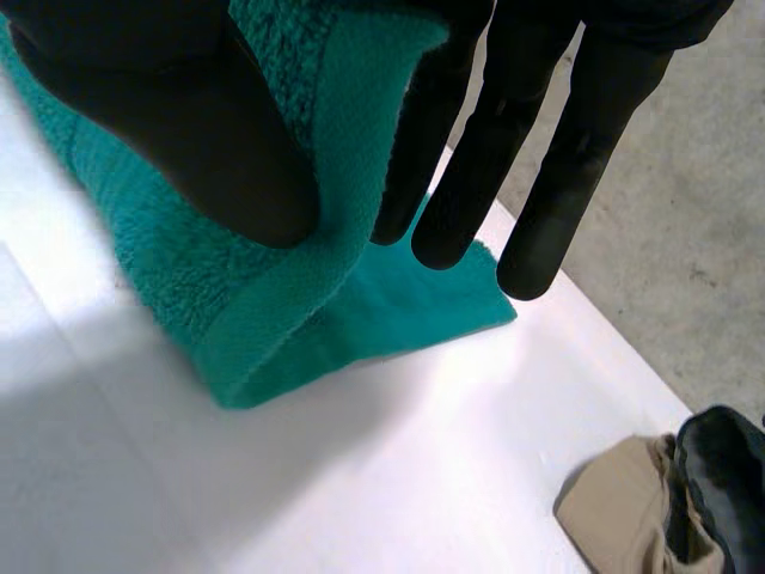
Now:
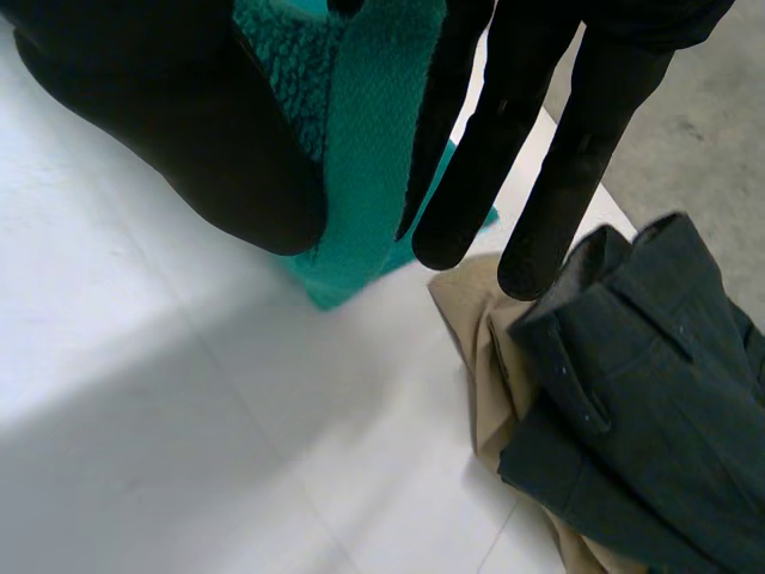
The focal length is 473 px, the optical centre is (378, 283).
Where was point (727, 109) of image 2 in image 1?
[736, 258]
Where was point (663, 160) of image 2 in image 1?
[679, 306]
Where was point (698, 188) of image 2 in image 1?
[719, 333]
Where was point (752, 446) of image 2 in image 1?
out of view
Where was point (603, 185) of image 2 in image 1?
[617, 331]
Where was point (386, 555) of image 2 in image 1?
out of view
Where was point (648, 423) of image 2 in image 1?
out of view
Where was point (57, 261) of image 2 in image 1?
out of view
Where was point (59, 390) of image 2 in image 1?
out of view
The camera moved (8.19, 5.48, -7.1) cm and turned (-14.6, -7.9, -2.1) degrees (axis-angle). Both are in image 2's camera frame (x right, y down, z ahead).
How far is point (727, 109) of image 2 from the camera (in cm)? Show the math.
Same point in image 1: (736, 258)
Lens distortion: small
Without the rotation = (736, 258) rotated by (14.6, 7.9, 2.1) degrees = (876, 138)
Disparity in x = 876 - 727 = 149 px
Pixels from centre = 876 - 378 = 498 px
Depth = (focal length × move right - pixels from centre × move ahead) / disparity = (473 × 8.19 - 498 × (-7.1)) / 149 = (3873.87 - (-3535.8)) / 149 = 7409.67 / 149 = 49.7 cm
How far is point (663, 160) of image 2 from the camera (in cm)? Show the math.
Same point in image 1: (679, 306)
Lens distortion: small
Without the rotation = (679, 306) rotated by (14.6, 7.9, 2.1) degrees = (788, 194)
Disparity in x = 788 - 663 = 125 px
Pixels from centre = 788 - 378 = 410 px
Depth = (focal length × move right - pixels from centre × move ahead) / disparity = (473 × 8.19 - 410 × (-7.1)) / 125 = (3873.87 - (-2911)) / 125 = 6784.87 / 125 = 54.3 cm
